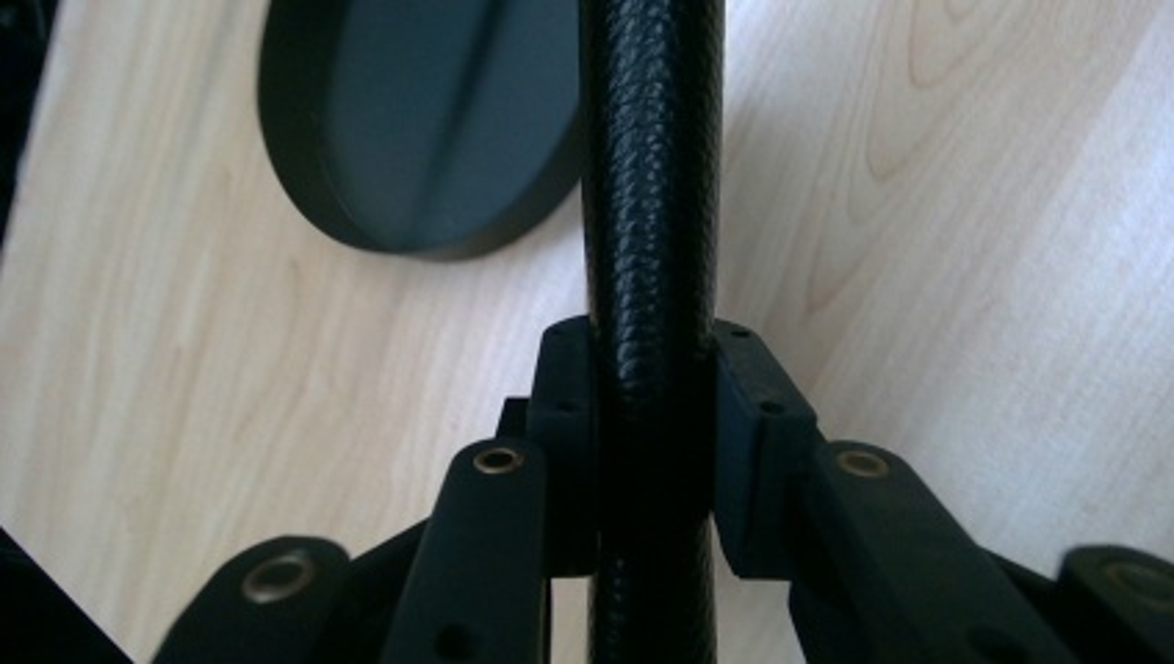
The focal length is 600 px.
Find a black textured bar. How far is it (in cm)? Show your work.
Location: (649, 59)
Edge pixels: (596, 332), (710, 332)
Size in the image = 710 - 596 = 114 px
Actual size ≈ 1.7 cm
Distance = focal length · actual size / size in the image = 600 · 1.7 / 114 = 8.9 cm
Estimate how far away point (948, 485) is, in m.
0.184
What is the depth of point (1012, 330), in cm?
17.7
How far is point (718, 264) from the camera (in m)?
0.210
